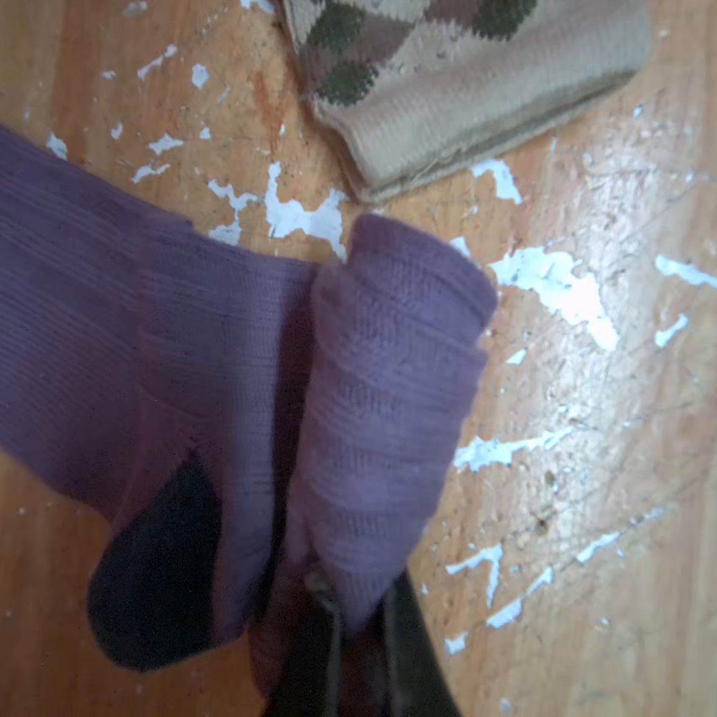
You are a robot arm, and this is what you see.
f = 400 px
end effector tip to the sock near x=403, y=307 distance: 6.2 centimeters
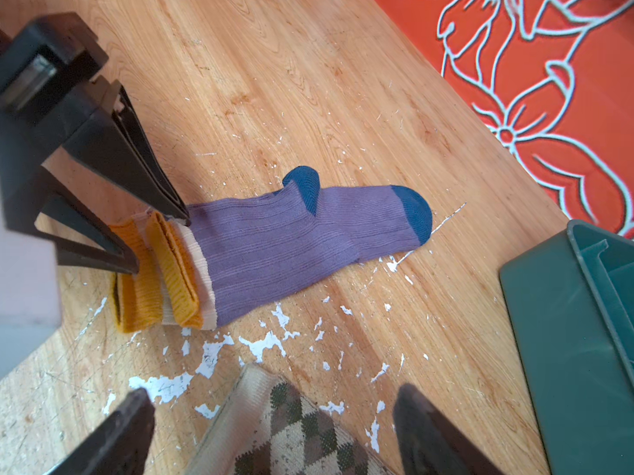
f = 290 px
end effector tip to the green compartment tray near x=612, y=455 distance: 28.5 centimeters
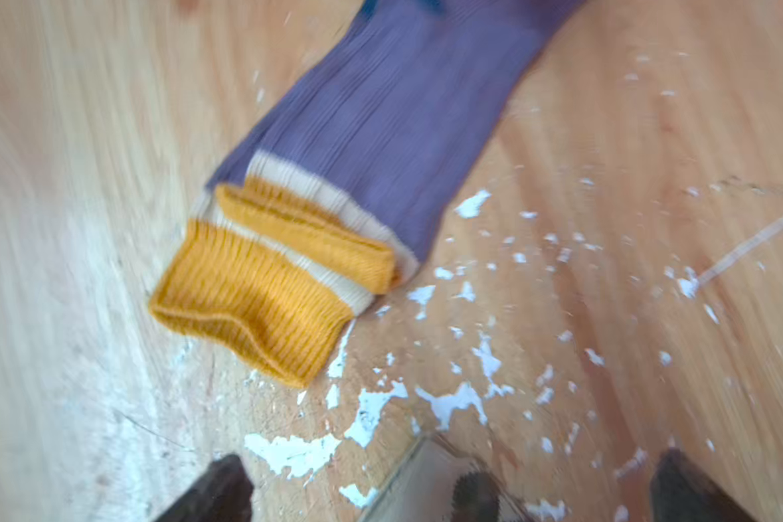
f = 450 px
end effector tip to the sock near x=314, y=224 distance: 13.4 centimeters
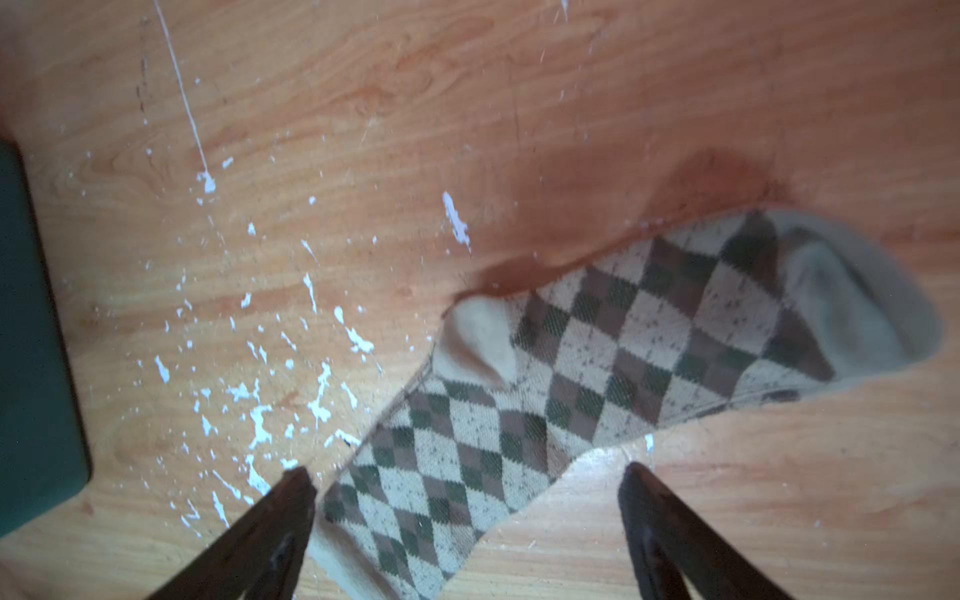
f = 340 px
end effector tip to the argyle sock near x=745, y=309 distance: 11.9 centimeters
